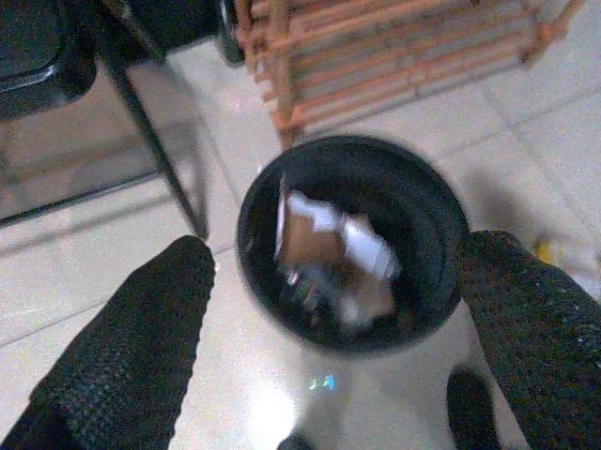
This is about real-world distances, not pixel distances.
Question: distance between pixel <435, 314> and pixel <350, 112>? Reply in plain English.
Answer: The distance from pixel <435, 314> to pixel <350, 112> is 47.4 centimetres.

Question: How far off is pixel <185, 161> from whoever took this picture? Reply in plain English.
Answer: Looking through the camera, pixel <185, 161> is about 71.9 centimetres away.

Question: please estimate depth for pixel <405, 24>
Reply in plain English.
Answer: Measured from the camera, pixel <405, 24> is 78.7 centimetres away.

